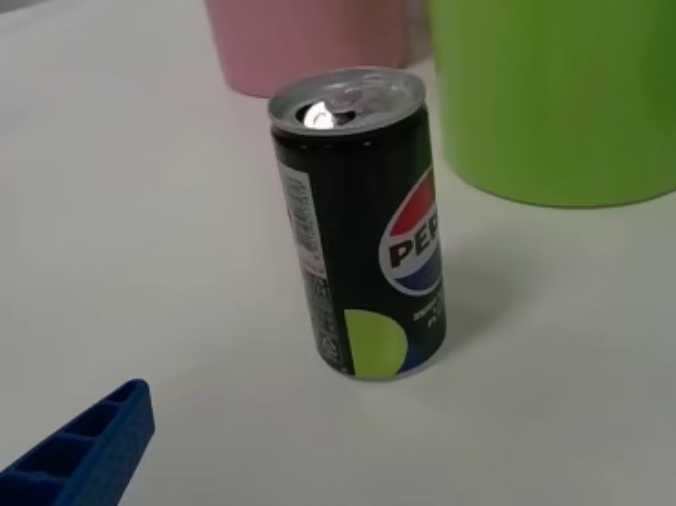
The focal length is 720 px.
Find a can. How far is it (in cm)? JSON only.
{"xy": [358, 182], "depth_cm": 22.2}
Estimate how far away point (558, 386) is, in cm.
25.4
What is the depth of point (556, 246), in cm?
32.9
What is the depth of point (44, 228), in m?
0.389
